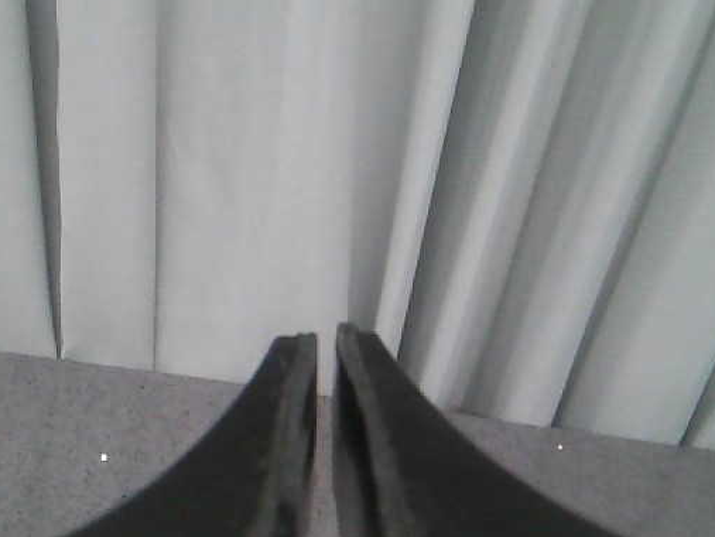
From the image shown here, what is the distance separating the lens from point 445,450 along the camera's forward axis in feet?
0.267

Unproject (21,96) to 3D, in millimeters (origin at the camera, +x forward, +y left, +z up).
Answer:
(546, 272, 139)

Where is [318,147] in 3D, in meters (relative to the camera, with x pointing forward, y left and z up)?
(0.581, 0.033, 0.102)

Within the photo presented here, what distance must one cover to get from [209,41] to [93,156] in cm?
13.5

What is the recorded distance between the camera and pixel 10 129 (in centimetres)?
55.2

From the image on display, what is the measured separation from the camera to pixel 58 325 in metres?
0.658

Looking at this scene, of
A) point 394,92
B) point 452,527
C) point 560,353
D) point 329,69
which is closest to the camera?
point 452,527

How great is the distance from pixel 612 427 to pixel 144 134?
1.826 feet

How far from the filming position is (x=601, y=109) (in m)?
0.609

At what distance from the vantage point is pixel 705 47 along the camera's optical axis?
1.984ft

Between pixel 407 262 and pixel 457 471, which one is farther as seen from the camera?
pixel 407 262

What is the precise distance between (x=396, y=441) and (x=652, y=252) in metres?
0.670

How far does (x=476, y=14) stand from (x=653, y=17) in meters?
0.140

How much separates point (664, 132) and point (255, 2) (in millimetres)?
373

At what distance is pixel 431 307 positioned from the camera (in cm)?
69.9

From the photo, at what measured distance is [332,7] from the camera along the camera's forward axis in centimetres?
52.5

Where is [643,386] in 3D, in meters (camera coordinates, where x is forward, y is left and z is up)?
(0.728, -0.287, -0.117)

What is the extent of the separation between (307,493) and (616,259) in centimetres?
64.8

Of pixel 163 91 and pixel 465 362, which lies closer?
pixel 163 91

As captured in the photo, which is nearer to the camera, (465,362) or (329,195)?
(329,195)

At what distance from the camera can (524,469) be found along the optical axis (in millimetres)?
665

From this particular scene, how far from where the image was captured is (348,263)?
64.6 centimetres

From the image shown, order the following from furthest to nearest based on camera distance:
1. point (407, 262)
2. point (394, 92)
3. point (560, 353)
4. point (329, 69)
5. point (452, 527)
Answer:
point (560, 353)
point (407, 262)
point (394, 92)
point (329, 69)
point (452, 527)
